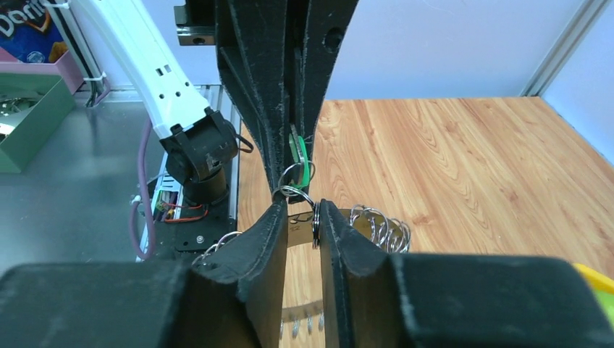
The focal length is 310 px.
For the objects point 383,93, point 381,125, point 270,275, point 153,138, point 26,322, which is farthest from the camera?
point 383,93

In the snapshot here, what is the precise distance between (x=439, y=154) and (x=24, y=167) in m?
0.72

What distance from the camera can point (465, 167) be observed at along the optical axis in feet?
1.86

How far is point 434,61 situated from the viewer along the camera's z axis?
2.297 ft

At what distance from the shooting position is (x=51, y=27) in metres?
0.59

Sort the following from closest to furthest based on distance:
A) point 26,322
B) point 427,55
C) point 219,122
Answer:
point 26,322
point 219,122
point 427,55

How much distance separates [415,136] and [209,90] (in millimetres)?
447

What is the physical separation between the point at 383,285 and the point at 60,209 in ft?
1.84

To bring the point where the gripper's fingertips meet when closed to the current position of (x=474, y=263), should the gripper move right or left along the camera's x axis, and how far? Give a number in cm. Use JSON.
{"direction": "right", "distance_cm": 2.4}

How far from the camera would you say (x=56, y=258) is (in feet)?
1.33

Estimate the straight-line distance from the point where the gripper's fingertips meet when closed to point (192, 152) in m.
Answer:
0.26

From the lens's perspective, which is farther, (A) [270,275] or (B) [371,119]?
(B) [371,119]

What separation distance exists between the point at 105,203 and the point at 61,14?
351 mm

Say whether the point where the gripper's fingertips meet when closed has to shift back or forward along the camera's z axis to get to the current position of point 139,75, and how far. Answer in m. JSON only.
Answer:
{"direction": "forward", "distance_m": 0.192}

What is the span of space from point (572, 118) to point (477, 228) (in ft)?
1.47

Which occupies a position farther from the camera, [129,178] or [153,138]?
[153,138]

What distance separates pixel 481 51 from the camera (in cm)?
69.5

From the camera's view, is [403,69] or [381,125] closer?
[381,125]

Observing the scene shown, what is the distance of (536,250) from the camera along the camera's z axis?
460 mm

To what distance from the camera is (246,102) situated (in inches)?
6.03

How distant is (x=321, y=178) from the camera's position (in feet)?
1.75

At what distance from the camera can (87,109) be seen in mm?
614

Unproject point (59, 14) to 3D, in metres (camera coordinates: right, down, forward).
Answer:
(-0.426, -0.274, 0.536)

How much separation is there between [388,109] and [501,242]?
34.2 cm

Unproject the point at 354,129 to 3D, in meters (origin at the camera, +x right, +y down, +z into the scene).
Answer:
(0.101, -0.086, 0.625)

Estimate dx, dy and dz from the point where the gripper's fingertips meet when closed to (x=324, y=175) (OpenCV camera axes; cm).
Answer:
(4.1, -1.3, 38.9)

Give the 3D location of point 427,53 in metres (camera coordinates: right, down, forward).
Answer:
(0.274, -0.263, 0.684)
